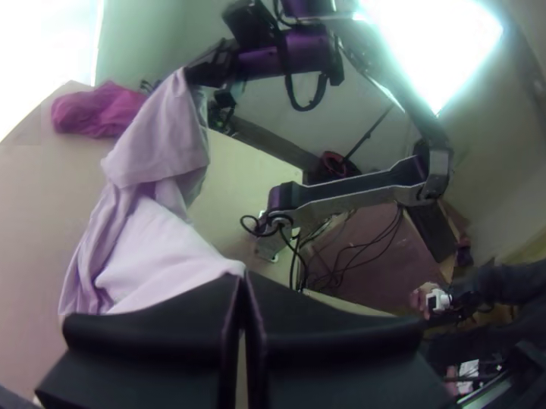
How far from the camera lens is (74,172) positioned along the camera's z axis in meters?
0.414

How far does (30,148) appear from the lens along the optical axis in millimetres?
377

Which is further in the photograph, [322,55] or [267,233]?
[267,233]

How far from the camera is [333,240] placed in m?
0.995

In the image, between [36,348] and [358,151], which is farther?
[358,151]

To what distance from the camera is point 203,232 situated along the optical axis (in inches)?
19.43

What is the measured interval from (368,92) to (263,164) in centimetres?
116.6

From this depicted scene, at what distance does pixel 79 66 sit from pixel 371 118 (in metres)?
1.630

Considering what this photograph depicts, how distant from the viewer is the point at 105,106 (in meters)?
0.497

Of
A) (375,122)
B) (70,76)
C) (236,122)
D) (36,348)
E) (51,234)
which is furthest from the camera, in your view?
(236,122)

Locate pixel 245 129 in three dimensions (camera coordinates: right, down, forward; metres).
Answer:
(-0.194, -0.551, 1.846)

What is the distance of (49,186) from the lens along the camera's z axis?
368 millimetres

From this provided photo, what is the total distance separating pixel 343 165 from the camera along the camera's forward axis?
5.916ft

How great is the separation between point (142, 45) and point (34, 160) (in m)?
1.061

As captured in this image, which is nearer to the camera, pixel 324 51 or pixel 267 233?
pixel 324 51

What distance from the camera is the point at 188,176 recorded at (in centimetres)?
33.4

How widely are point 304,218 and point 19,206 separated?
539mm

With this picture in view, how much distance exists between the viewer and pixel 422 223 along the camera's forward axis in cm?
86.7

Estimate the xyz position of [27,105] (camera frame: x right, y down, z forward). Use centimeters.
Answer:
(-76.6, -33.0, 50.9)

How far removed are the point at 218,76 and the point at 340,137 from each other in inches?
63.13

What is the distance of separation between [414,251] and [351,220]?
10.52 inches

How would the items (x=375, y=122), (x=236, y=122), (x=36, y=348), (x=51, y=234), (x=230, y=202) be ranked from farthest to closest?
1. (x=236, y=122)
2. (x=375, y=122)
3. (x=230, y=202)
4. (x=51, y=234)
5. (x=36, y=348)

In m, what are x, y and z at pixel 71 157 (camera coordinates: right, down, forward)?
(-0.419, -0.103, 0.425)
